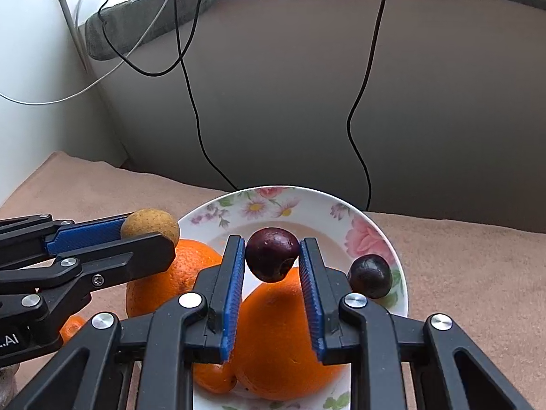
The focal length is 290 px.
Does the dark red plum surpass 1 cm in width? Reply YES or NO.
YES

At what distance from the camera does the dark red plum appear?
11 cm

